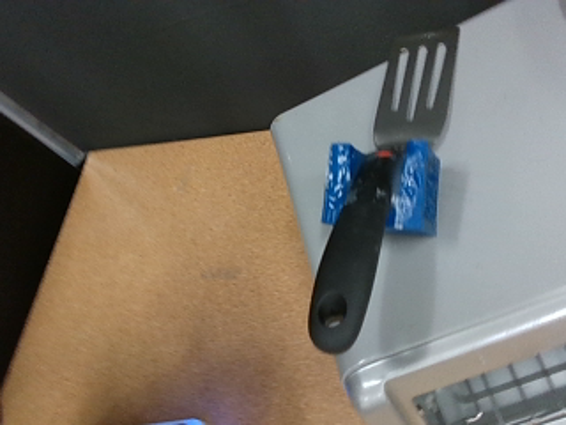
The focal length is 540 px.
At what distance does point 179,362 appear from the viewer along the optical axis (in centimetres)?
59.1

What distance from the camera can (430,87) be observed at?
1.061ft

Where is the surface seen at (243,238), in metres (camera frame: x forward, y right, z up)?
(0.638, -0.058, -0.031)

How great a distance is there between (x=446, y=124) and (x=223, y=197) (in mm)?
408

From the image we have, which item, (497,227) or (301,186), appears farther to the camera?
(301,186)

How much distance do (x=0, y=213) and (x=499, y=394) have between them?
0.628 metres

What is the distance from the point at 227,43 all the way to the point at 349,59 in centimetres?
13.2

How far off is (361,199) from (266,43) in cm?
37.5

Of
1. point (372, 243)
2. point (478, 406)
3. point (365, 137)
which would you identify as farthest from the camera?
point (478, 406)

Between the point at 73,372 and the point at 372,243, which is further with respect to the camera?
the point at 73,372

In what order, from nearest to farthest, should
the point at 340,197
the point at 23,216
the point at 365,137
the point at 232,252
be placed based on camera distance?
the point at 340,197, the point at 365,137, the point at 232,252, the point at 23,216

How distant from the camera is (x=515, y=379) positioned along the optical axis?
0.361 meters

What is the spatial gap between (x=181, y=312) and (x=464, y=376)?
41.6cm

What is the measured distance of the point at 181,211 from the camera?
69.3cm

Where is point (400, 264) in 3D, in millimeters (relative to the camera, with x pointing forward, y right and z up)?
(283, 57, -28)

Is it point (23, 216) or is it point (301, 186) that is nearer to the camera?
point (301, 186)

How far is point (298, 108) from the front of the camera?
360 mm

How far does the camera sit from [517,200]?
27.5 cm

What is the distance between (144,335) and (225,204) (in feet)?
0.593

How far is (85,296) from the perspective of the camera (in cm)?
68.6

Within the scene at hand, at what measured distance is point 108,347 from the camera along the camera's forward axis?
0.635m

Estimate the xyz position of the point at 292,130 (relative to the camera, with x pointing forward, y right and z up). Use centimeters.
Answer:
(35.3, 0.0, 5.3)

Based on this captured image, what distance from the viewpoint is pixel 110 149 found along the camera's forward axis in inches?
31.52
